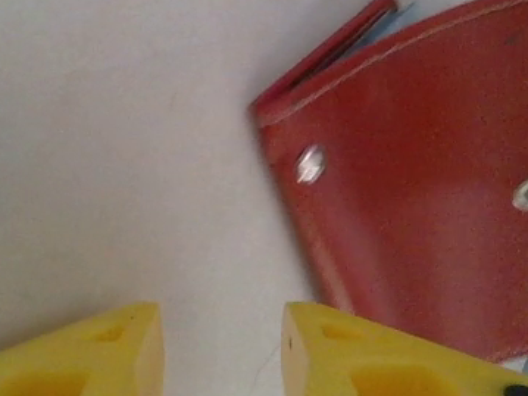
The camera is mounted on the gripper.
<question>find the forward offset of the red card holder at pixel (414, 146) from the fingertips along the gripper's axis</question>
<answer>5 cm.</answer>
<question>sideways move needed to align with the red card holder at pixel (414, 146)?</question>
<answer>Right: 4 cm.</answer>
